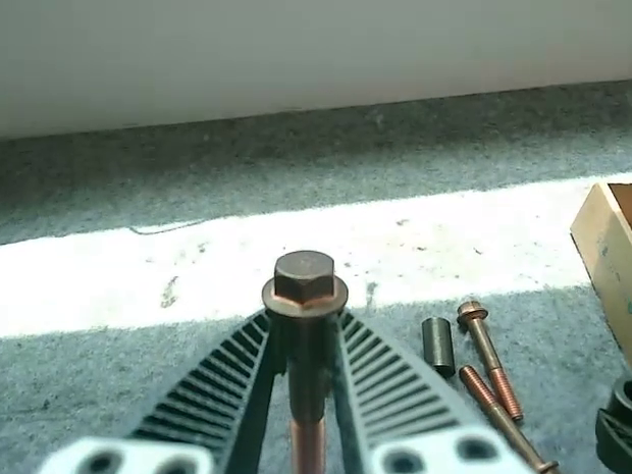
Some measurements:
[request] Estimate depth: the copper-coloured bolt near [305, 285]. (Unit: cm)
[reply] 11.3 centimetres
